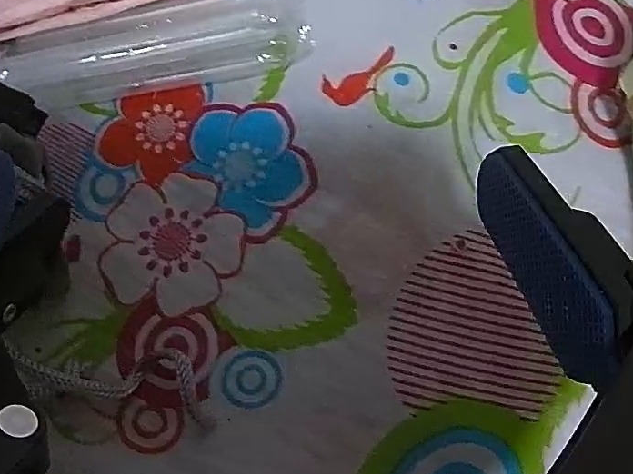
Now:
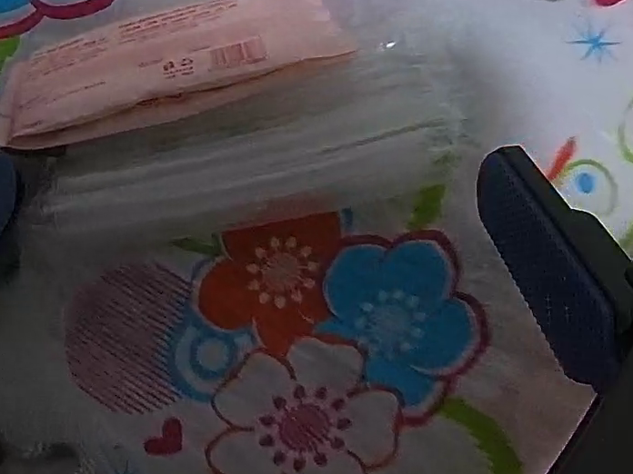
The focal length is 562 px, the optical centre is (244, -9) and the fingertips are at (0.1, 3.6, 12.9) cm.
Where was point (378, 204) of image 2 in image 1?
[231, 81]
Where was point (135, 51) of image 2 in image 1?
out of view
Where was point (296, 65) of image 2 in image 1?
out of view
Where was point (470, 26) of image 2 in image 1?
out of view
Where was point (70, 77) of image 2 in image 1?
out of view
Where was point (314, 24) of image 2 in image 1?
out of view
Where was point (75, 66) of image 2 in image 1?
out of view
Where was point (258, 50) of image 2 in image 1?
out of view
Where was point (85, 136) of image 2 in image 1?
[27, 31]
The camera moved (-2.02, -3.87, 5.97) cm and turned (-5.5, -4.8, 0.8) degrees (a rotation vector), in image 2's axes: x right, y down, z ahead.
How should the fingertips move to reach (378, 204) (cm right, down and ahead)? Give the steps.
Match in image 1: (231, 81)
Lens distortion: too large to triangulate
Estimated depth ~ 12.6 cm
Right of the camera ~ 3.2 cm
Down from the camera ~ 5.1 cm
Offset = (right, down, depth) - fingertips = (3.2, 5.1, 12.6) - (0.1, 3.6, 12.9) = (3.1, 1.5, -0.3) cm
Between the fingers? maybe
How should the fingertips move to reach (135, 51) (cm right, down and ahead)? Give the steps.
Match in image 1: out of view, so can't triangulate
Estimated depth ~ 14.2 cm
Right of the camera = (x - centre x) * depth / focal length = (135 - 244) * 14.2 / 562 = -2.8 cm
Down from the camera = (y - centre y) * depth / focal length = (51 - (-9)) * 14.2 / 562 = 1.5 cm
Offset = (right, down, depth) - fingertips = (-2.8, 1.5, 14.2) - (0.1, 3.6, 12.9) = (-2.9, -2.1, 1.3) cm
Between the fingers? no
